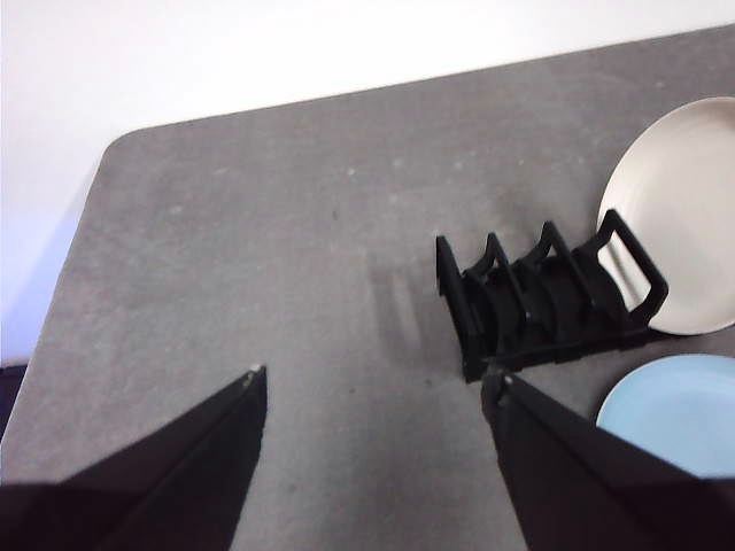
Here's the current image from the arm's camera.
how much to nudge the hand left or right for the rack near (540, 299)
[cm] Leave out the unit. Use signs: + is right. 16
Depth of the rack near (540, 299) from the viewer, in cm? Leave out the unit. 51
